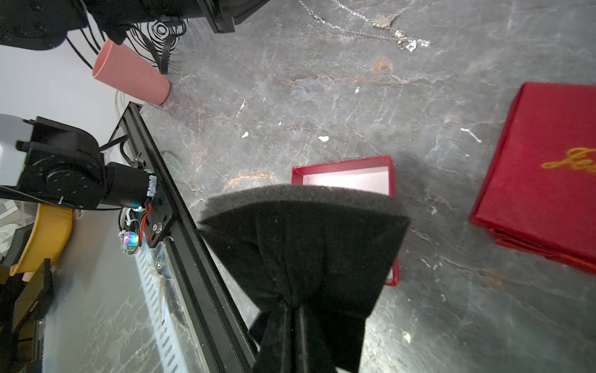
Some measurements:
[request] Given the pink cup and the red jewelry box at (535, 207), return the one closer to the camera.
[reply] The red jewelry box.
[request] I need the width of the pink cup.
[reply] 6.9 cm.
